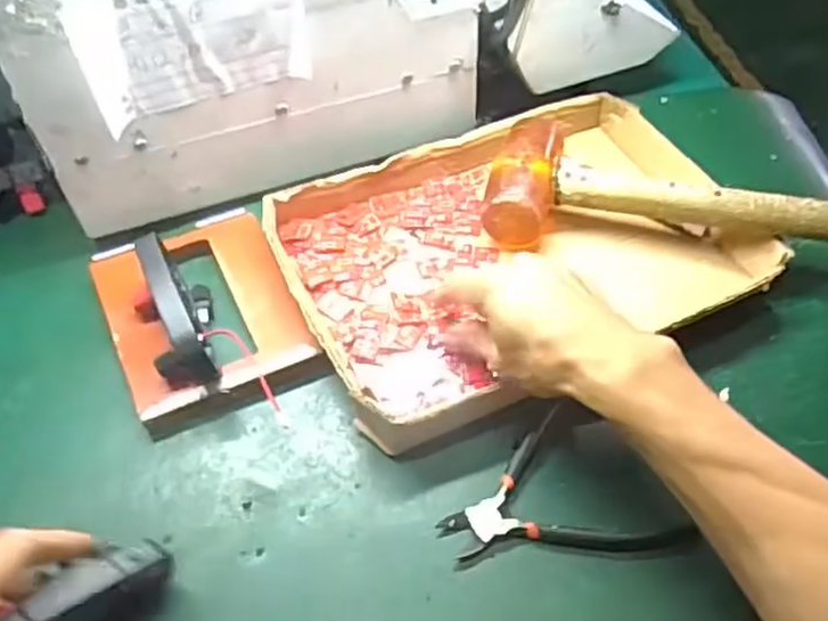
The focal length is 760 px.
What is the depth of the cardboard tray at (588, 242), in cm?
56.0
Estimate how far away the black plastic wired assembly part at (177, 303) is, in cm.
49.2
